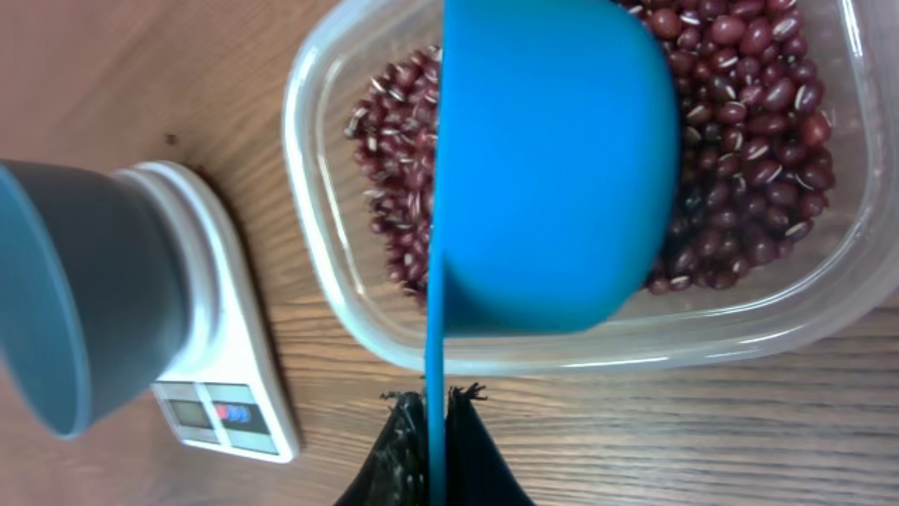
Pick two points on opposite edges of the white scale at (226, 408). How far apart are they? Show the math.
True size ≈ 21.5 cm
Edges: (149, 164), (239, 454)
Apparent size = sqrt((239 - 149)^2 + (454 - 164)^2) = 304 px
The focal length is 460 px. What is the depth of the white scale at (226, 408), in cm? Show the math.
Depth = focal length * true size / apparent size = 460 * 21.5 / 304 = 32.5 cm
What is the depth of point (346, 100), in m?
0.157
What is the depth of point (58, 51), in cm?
40.0
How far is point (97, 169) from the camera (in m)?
0.403
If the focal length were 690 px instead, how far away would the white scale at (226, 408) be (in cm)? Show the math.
Depth = focal length * true size / apparent size = 690 * 21.5 / 304 = 48.8 cm
